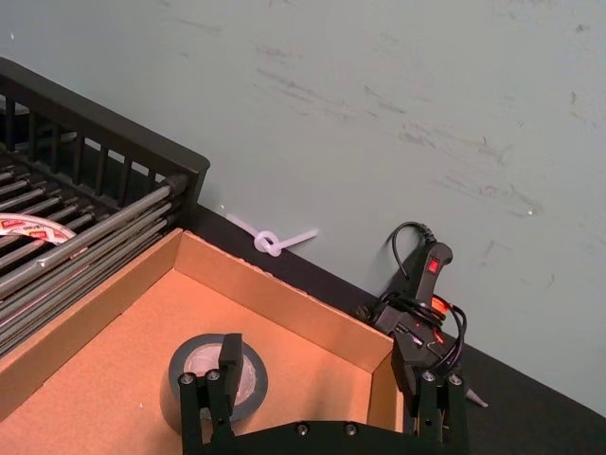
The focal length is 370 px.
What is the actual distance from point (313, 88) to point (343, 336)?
0.697 ft

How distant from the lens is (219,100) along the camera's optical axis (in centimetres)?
35.9

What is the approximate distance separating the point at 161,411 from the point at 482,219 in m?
0.289

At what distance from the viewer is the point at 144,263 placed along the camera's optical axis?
259 mm

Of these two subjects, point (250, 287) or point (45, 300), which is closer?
point (45, 300)

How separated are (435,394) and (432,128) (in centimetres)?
22.9

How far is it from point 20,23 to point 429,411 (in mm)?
521

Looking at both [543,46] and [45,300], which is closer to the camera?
[45,300]

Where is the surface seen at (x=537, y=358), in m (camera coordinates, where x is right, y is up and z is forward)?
(0.229, -0.124, 0.364)

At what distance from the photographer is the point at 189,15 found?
0.337 m

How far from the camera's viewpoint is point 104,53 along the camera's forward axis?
0.378 m

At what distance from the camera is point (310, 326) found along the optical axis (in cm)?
30.1

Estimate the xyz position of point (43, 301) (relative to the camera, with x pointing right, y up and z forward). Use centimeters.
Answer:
(-13.4, -3.5, 18.9)

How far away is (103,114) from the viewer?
0.996 ft

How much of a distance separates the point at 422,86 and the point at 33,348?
0.312 m

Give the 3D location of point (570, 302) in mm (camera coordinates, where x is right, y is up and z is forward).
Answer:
(239, -63, 332)

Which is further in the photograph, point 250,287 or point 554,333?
point 554,333

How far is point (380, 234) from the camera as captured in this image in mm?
362

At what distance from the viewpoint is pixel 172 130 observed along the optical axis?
38.8 cm

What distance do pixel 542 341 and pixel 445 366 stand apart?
13.1 cm

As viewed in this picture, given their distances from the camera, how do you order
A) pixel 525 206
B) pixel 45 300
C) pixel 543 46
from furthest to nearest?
pixel 525 206 > pixel 543 46 > pixel 45 300

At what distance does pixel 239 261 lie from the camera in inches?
11.70

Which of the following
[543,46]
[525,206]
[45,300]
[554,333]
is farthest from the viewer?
[554,333]
